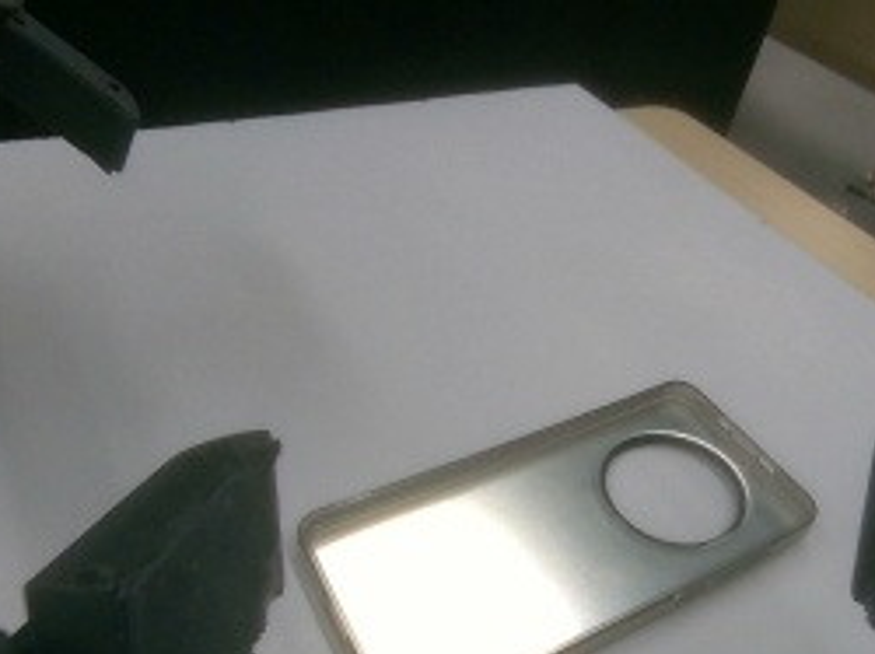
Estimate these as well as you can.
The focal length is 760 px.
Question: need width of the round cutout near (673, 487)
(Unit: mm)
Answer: 53 mm

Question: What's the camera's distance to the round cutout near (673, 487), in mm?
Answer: 281 mm

